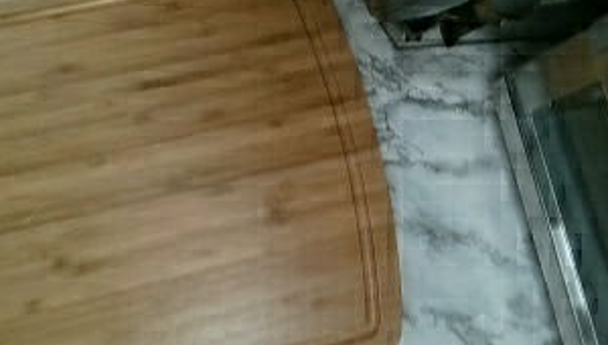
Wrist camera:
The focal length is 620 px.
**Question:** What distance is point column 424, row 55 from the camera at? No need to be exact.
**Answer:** about 18 inches

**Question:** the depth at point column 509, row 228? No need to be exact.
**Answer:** about 18 inches

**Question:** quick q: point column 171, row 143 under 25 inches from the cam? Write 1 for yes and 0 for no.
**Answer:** 1

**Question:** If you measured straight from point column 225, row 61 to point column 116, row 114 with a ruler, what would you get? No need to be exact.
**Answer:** about 3 inches

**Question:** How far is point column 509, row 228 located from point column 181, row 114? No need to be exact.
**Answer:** about 10 inches

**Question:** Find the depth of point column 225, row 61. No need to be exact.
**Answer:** about 17 inches

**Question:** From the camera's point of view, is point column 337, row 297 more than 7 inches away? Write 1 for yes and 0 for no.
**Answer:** 1

